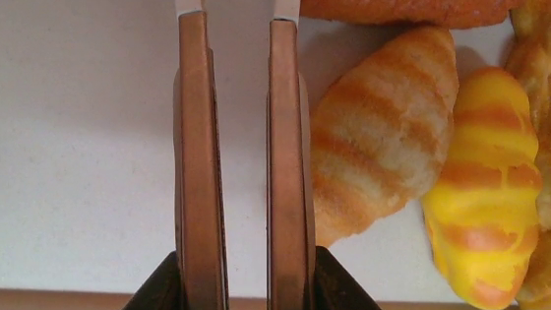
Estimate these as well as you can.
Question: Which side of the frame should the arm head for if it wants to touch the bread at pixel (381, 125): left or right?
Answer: Right.

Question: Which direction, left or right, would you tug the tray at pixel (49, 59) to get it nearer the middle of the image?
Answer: Right.

